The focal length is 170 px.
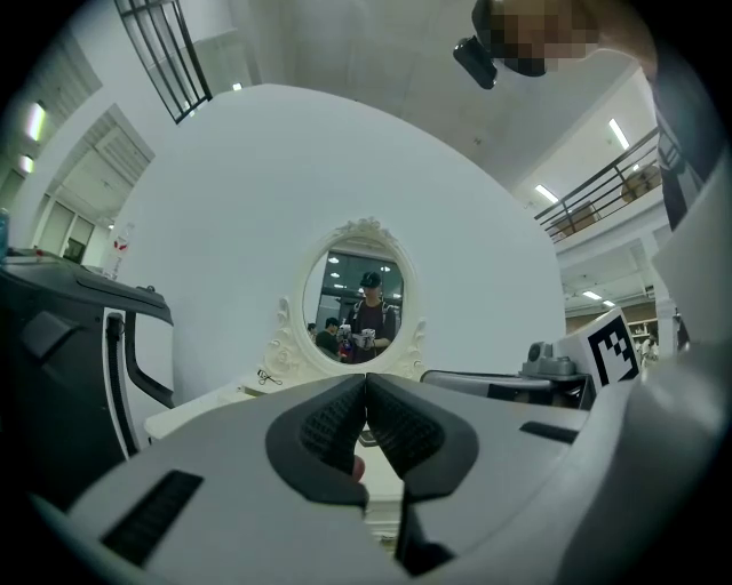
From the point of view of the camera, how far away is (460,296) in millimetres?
820

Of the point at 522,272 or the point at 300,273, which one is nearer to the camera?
the point at 300,273

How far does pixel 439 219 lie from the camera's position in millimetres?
896

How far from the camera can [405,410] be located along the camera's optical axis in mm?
70

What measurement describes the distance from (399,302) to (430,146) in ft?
4.19

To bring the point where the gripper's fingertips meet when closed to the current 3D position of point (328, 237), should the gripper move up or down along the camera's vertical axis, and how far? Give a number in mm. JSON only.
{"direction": "up", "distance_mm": 301}

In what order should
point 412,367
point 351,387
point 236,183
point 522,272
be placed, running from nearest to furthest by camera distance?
point 351,387 → point 412,367 → point 236,183 → point 522,272

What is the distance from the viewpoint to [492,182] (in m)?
1.16

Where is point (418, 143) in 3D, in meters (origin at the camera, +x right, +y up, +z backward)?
(0.403, 1.136, -1.060)

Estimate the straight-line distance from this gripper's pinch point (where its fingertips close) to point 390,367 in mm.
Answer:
642

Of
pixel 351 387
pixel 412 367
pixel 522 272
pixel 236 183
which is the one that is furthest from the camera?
pixel 522 272

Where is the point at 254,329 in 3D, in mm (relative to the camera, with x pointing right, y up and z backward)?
(-480, -168, -668)

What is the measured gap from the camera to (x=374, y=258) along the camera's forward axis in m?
0.83

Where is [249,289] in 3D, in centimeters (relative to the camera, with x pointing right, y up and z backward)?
(-51.8, 0.6, -69.4)

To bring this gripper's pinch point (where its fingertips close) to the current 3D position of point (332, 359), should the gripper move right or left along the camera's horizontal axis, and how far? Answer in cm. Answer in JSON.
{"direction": "left", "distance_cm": 14.6}

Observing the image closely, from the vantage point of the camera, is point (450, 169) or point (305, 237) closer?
point (305, 237)

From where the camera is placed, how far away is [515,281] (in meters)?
0.94

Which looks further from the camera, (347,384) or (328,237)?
(328,237)

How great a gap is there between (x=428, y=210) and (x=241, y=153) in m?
1.29

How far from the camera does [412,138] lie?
1.06m

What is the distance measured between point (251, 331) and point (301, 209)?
24.62 inches

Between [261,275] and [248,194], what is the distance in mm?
505

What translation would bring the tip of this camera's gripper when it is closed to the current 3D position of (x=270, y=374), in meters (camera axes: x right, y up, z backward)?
(-0.389, -0.282, -0.498)

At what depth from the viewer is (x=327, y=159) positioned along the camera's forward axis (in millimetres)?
881

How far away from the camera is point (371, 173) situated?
891 millimetres

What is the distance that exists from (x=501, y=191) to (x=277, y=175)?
5.713 ft

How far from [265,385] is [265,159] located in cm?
124.1
